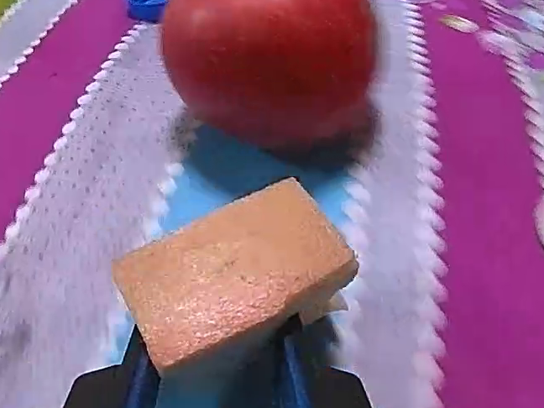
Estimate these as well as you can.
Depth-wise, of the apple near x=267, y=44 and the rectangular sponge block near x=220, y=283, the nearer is the rectangular sponge block.
